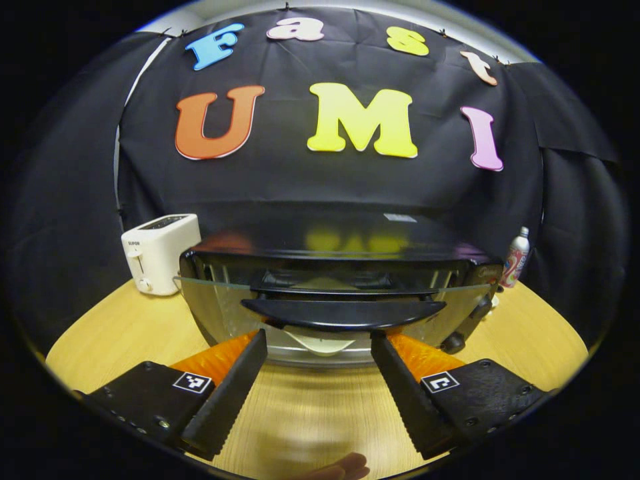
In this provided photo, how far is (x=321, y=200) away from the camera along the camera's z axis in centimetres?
64.2

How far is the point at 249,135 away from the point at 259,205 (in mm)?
267

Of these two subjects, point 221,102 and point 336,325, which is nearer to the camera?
point 336,325

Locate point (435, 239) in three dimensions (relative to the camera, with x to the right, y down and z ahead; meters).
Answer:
(0.142, -0.001, 0.236)

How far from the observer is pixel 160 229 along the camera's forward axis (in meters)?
0.355

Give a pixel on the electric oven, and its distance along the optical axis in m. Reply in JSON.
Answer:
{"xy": [338, 250], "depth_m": 0.194}

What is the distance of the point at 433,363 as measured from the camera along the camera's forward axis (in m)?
0.086

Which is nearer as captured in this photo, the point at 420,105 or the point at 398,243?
the point at 398,243

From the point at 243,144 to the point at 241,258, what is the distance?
1.859ft

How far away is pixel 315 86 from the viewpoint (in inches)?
21.34

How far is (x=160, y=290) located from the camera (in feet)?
1.148

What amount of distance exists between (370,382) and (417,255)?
0.683ft

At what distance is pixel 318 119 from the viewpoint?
22.79 inches

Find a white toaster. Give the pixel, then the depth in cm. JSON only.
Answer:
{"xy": [159, 252], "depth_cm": 33.6}

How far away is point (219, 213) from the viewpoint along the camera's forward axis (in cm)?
63.1

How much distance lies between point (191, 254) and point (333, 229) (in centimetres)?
17.2

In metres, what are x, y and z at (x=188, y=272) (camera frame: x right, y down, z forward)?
(-0.127, 0.035, 0.175)

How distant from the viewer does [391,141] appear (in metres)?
0.601

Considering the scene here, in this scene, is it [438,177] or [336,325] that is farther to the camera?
[438,177]

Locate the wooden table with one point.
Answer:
(117, 333)
